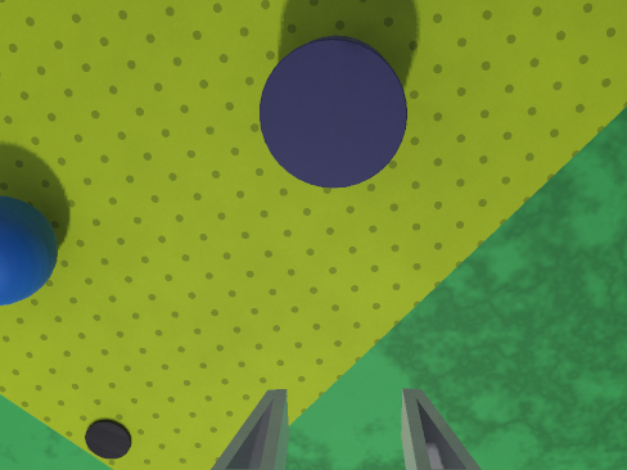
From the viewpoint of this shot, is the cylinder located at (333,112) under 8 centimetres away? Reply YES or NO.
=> NO
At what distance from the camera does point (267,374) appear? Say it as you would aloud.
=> Twenty-five centimetres
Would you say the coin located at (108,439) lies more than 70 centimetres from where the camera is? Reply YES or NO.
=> NO
